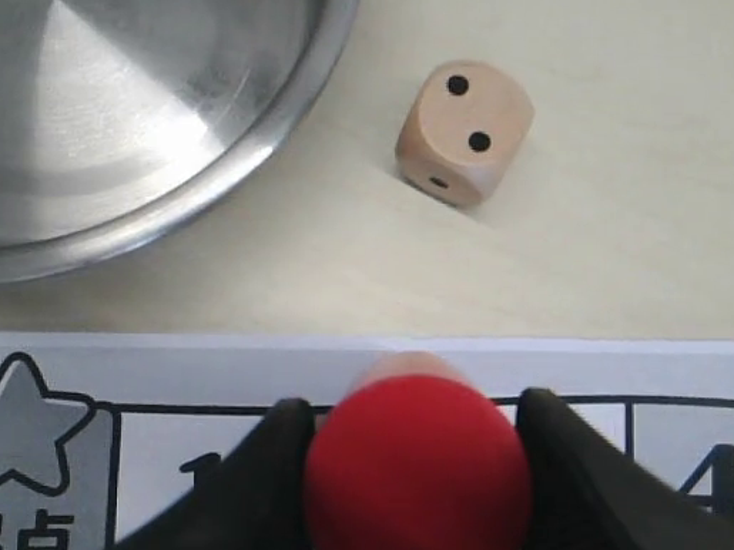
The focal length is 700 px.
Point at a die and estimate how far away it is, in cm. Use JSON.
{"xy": [468, 121], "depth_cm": 18.0}
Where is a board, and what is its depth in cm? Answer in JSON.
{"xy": [69, 438], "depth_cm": 19.0}
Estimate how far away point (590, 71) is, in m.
0.215
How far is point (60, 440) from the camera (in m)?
0.189
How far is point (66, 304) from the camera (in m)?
0.195
